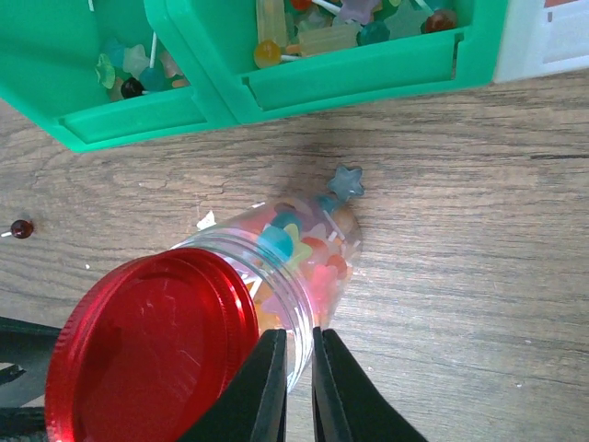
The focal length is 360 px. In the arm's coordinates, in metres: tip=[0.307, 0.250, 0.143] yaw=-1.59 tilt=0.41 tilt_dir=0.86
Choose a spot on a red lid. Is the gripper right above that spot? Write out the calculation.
Red lid: pixel (160, 335)
Going straight down, the gripper lands at: (339, 285)
Gap right in the image ≈ -0.035 m
Gap up in the image ≈ 0.003 m
Image right, in the arm's axes = (cos(yaw), sin(yaw)) = (cos(-1.59), sin(-1.59)) = (-0.019, -1.000)
Image up, in the arm's axes = (-sin(yaw), cos(yaw)) = (1.000, -0.019)
Move = gap right × image right + gap up × image up = -0.035 × (-0.019, -1.000) + 0.003 × (1.000, -0.019) = (0.004, 0.035) m
Goal = tip + move = (0.307, 0.250) + (0.004, 0.035) = (0.311, 0.285) m
Distance to move = √(0.004² + 0.035²) = 0.035 m
Lined up (within 0.02 m)? 0.035 ≥ 0.02, so no
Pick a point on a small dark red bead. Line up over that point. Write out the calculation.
Small dark red bead: pixel (21, 229)
Going straight down, the gripper lands at: (339, 285)
Gap right in the image ≈ -0.280 m
Gap up in the image ≈ -0.009 m (as if seen from straight overhead; perspective puts the point's pixel above the landing spot)
Image right, in the arm's axes = (cos(yaw), sin(yaw)) = (cos(-1.59), sin(-1.59)) = (-0.019, -1.000)
Image up, in the arm's axes = (-sin(yaw), cos(yaw)) = (1.000, -0.019)
Move = gap right × image right + gap up × image up = -0.280 × (-0.019, -1.000) + (-0.009) × (1.000, -0.019) = (-0.004, 0.280) m
Goal = tip + move = (0.307, 0.250) + (-0.004, 0.280) = (0.303, 0.530) m
Distance to move = √((-0.004)² + 0.280²) = 0.280 m
Already lined up (within 0.02 m)? 0.280 ≥ 0.02, so no
